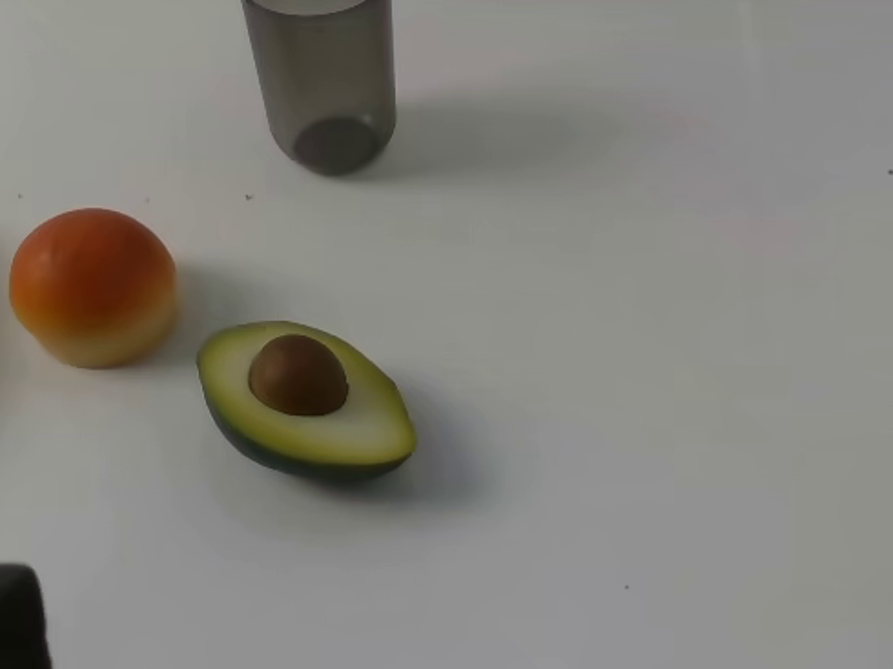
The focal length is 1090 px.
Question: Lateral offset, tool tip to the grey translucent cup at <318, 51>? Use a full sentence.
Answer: The side offset from the fingertips to the grey translucent cup at <318, 51> works out to 0.057 metres left.

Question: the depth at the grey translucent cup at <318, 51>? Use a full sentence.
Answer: The grey translucent cup at <318, 51> sits 0.500 metres from the camera.

